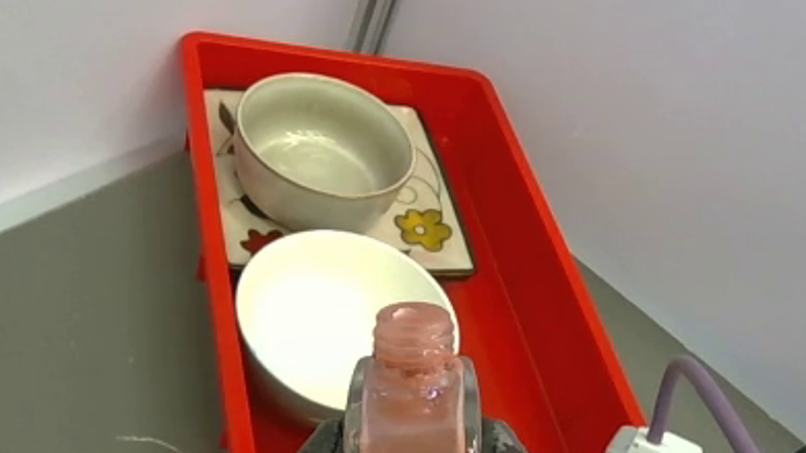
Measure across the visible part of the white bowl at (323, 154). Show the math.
Actual size ≈ 14.6 cm
Edges: (237, 149), (414, 156)
Size in pixels = √((414 - 237)² + (156 - 149)²) = 177 px
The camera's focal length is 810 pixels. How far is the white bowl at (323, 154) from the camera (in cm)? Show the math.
Distance = focal length · actual size / size in pixels = 810 · 14.6 / 177 = 66.8 cm
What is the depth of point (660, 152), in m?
0.73
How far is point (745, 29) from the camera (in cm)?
64.1
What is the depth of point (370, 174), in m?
0.69
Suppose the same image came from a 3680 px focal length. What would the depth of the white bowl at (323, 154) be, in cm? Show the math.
Distance = focal length · actual size / size in pixels = 3680 · 14.6 / 177 = 303.5 cm
